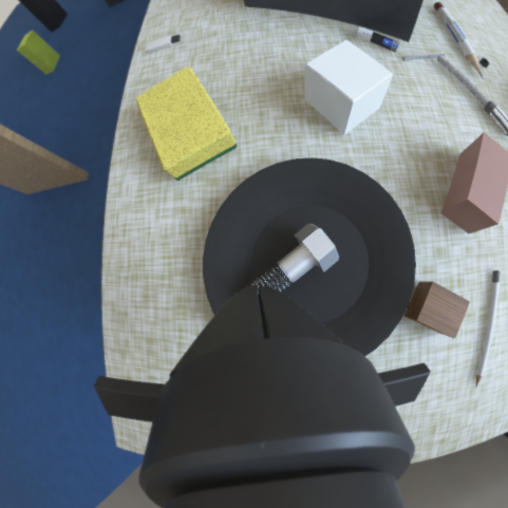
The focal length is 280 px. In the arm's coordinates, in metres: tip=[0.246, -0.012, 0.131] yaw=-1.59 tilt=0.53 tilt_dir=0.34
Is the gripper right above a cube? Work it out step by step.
Cube: at (345, 86)
Going straight down, the gripper lands at: (268, 293)
Gap right in the image ≈ 0.072 m
Gap up in the image ≈ 0.154 m
Image right, in the arm's axes = (cos(yaw), sin(yaw)) = (cos(-1.59), sin(-1.59)) = (-0.019, -1.000)
Image up, in the arm's axes = (-sin(yaw), cos(yaw)) = (1.000, -0.019)
Move = gap right × image right + gap up × image up = 0.072 × (-0.019, -1.000) + 0.154 × (1.000, -0.019) = (0.153, -0.075) m
Target = tip + move = (0.246, -0.012) + (0.153, -0.075) = (0.399, -0.087) m
Length of the move = √(0.153² + (-0.075)²) = 0.170 m
Lined up (within 0.02 m)? 0.170 ≥ 0.02, so no
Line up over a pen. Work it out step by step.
Pen: at (489, 325)
Going straight down, the gripper lands at: (268, 293)
Gap right in the image ≈ 0.210 m
Gap up in the image ≈ -0.048 m
Image right, in the arm's axes = (cos(yaw), sin(yaw)) = (cos(-1.59), sin(-1.59)) = (-0.019, -1.000)
Image up, in the arm's axes = (-sin(yaw), cos(yaw)) = (1.000, -0.019)
Move = gap right × image right + gap up × image up = 0.210 × (-0.019, -1.000) + (-0.048) × (1.000, -0.019) = (-0.052, -0.209) m
Target = tip + move = (0.246, -0.012) + (-0.052, -0.209) = (0.194, -0.221) m
Length of the move = √((-0.052)² + (-0.209)²) = 0.215 m
Lined up to begin with (within 0.02 m)? 0.215 ≥ 0.02, so no
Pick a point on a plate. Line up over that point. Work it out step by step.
Plate: at (349, 220)
Going straight down, the gripper lands at: (268, 293)
Gap right in the image ≈ 0.068 m
Gap up in the image ≈ 0.056 m
Image right, in the arm's axes = (cos(yaw), sin(yaw)) = (cos(-1.59), sin(-1.59)) = (-0.019, -1.000)
Image up, in the arm's axes = (-sin(yaw), cos(yaw)) = (1.000, -0.019)
Move = gap right × image right + gap up × image up = 0.068 × (-0.019, -1.000) + 0.056 × (1.000, -0.019) = (0.055, -0.069) m
Target = tip + move = (0.246, -0.012) + (0.055, -0.069) = (0.301, -0.081) m
Length of the move = √(0.055² + (-0.069)²) = 0.088 m
Lined up to begin with (within 0.02 m)? 0.088 ≥ 0.02, so no
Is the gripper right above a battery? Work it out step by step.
Battery: at (377, 39)
Going straight down, the gripper lands at: (268, 293)
Gap right in the image ≈ 0.141 m
Gap up in the image ≈ 0.265 m
Image right, in the arm's axes = (cos(yaw), sin(yaw)) = (cos(-1.59), sin(-1.59)) = (-0.019, -1.000)
Image up, in the arm's axes = (-sin(yaw), cos(yaw)) = (1.000, -0.019)
Move = gap right × image right + gap up × image up = 0.141 × (-0.019, -1.000) + 0.265 × (1.000, -0.019) = (0.262, -0.146) m
Target = tip + move = (0.246, -0.012) + (0.262, -0.146) = (0.508, -0.158) m
Length of the move = √(0.262² + (-0.146)²) = 0.300 m
Lined up (within 0.02 m)? 0.300 ≥ 0.02, so no
